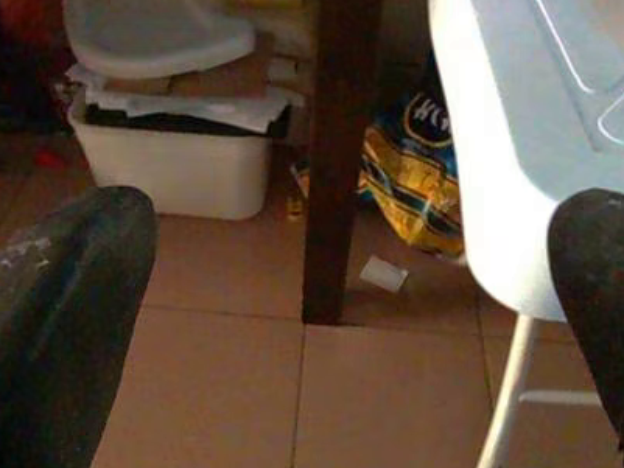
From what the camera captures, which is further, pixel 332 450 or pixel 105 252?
pixel 332 450

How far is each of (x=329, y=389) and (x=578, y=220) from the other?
2.775 feet

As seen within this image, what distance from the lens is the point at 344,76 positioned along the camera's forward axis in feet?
2.086

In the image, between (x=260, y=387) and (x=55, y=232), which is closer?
(x=55, y=232)

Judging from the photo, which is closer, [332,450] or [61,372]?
[61,372]

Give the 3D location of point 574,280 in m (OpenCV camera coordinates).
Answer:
(0.038, 0.007, 0.092)

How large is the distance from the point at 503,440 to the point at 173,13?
31.45 inches

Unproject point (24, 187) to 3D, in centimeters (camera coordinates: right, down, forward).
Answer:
(-52.8, -8.6, 116.0)

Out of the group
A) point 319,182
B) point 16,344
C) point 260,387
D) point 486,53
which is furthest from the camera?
point 260,387

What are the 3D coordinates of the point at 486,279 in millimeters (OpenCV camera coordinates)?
(56, 14, 206)

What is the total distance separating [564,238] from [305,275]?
796 mm

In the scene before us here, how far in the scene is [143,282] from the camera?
3.95 inches

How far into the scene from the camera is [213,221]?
111.0 cm

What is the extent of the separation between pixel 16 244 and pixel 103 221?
1.1 centimetres

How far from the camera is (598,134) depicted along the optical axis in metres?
0.194

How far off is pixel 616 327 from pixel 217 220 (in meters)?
1.053

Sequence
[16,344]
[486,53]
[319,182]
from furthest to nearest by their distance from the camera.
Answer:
[319,182] > [486,53] > [16,344]

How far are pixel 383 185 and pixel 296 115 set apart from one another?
6.76 inches

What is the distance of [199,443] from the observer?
0.861 meters

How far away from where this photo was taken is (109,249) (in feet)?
0.266

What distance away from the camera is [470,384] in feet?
3.020

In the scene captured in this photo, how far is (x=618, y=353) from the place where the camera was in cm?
7.9

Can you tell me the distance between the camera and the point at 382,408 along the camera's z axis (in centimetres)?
89.5
